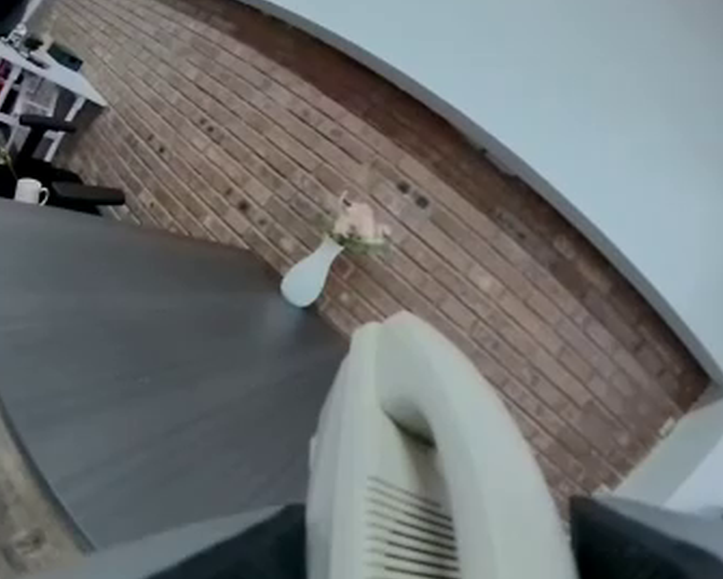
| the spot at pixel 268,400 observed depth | 46.7 cm |
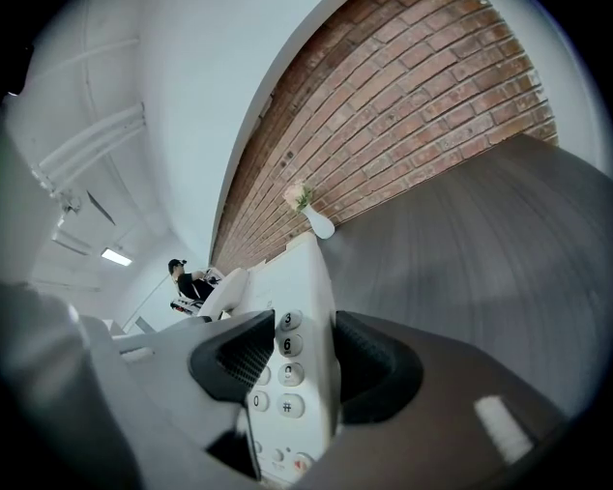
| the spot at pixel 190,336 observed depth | 5.2 cm |
